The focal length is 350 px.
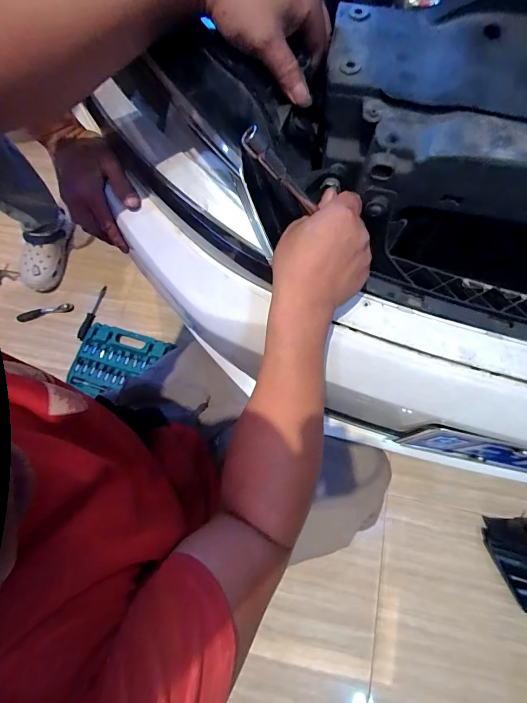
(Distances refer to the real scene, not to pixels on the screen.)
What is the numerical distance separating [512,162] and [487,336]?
158 mm

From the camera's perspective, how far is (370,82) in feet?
0.983

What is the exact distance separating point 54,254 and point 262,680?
3.908 feet

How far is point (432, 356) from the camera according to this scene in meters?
0.363

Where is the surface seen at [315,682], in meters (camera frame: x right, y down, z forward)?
(0.113, 0.717, 0.764)

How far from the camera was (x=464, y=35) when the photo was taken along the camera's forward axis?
29.3cm

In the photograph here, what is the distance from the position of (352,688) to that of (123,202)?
3.332 ft

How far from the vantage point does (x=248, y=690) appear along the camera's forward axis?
2.574 feet

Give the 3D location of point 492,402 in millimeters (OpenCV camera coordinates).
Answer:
(239, 53, 367)

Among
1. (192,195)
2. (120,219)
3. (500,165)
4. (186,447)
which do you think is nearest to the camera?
(500,165)

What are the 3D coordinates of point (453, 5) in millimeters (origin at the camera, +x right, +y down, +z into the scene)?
(159, -290, 296)

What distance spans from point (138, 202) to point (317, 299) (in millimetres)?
287

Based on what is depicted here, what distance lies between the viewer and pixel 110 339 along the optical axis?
3.177 feet

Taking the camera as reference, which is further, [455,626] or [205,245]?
[455,626]

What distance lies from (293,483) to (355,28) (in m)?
0.403

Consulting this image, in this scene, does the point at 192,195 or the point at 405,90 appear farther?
the point at 192,195

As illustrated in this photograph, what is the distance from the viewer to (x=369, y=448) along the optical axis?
26.96 inches

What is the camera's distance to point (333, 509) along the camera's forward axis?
1.941 ft

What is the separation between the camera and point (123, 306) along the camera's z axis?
1.027 m

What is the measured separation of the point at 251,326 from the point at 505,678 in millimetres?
972

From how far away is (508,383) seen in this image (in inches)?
14.10

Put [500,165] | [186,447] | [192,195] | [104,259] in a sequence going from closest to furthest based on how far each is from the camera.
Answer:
[500,165], [192,195], [186,447], [104,259]
